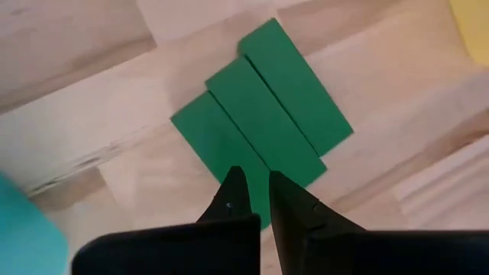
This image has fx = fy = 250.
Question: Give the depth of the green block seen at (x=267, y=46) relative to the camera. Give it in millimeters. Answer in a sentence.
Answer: The camera is 132 mm from the green block seen at (x=267, y=46).

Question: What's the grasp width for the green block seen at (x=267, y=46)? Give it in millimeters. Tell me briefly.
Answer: 24 mm, roughly.

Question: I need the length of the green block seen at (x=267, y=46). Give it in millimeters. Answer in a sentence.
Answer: I'd put the green block seen at (x=267, y=46) at 76 mm.

